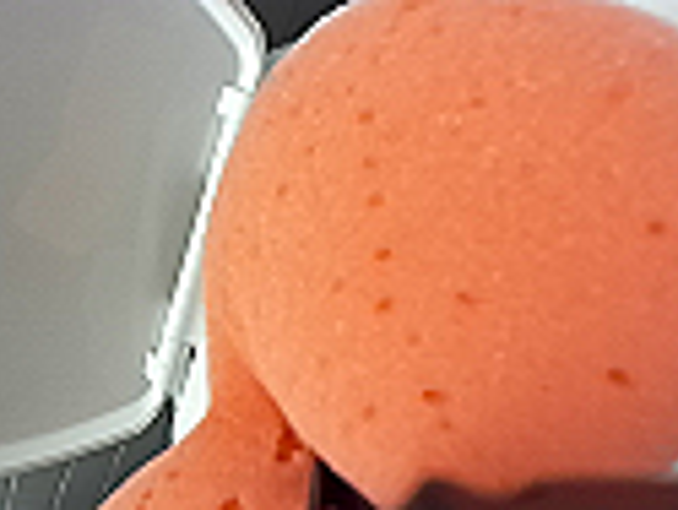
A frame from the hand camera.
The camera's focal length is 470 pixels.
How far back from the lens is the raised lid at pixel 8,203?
0.242 m
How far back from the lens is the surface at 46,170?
0.247 m
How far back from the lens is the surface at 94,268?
0.280 m
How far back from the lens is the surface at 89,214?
0.268 m
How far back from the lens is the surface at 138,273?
0.296 m
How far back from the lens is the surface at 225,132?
0.289 m
